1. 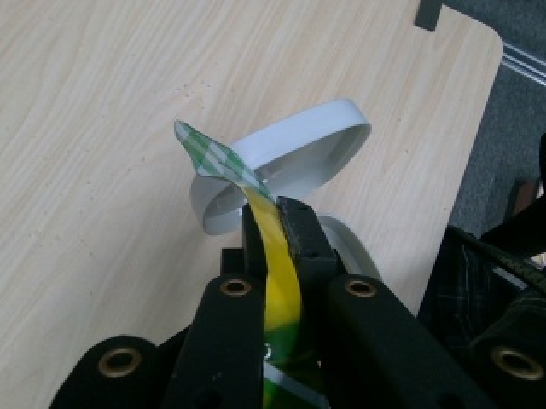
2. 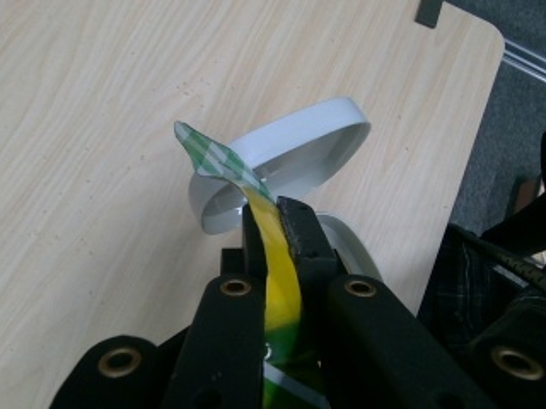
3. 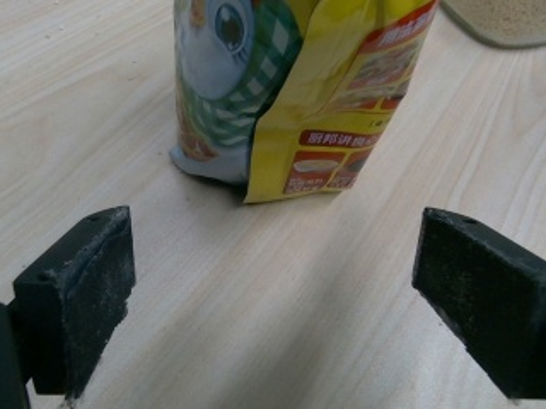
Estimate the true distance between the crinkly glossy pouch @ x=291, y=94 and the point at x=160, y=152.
Around 9.2 centimetres.

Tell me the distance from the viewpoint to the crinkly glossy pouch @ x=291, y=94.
Around 9.1 centimetres.

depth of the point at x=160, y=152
Around 16.5 centimetres.

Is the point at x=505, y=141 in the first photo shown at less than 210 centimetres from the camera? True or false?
True.

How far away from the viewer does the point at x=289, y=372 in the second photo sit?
Around 7.2 centimetres.

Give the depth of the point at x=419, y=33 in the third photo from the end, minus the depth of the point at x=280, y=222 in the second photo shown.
28.2 centimetres.

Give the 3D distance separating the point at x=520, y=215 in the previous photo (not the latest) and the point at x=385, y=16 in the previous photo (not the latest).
Around 30.4 centimetres.

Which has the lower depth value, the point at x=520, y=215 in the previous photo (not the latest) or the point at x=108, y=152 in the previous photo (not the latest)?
The point at x=108, y=152 in the previous photo (not the latest).

